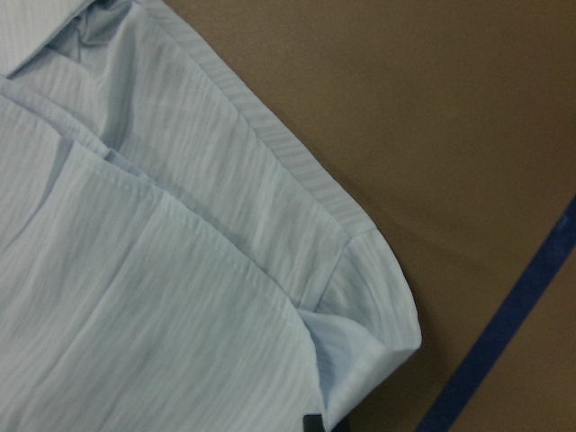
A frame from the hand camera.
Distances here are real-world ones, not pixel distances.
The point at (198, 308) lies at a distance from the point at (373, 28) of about 14.1 cm.
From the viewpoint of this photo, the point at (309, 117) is 17.8 cm away.
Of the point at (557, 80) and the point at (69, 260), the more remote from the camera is the point at (69, 260).
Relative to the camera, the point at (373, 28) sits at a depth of 17.3 cm.
